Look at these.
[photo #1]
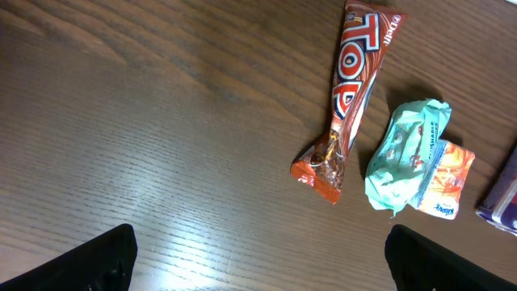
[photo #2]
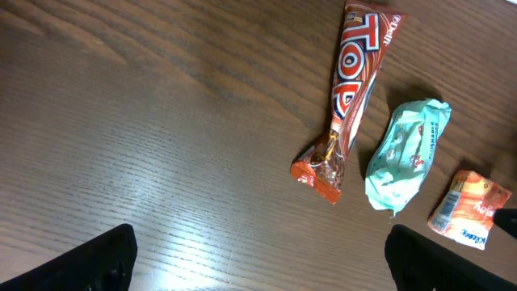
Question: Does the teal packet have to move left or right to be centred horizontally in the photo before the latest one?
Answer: left

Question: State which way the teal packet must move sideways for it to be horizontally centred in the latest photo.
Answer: left

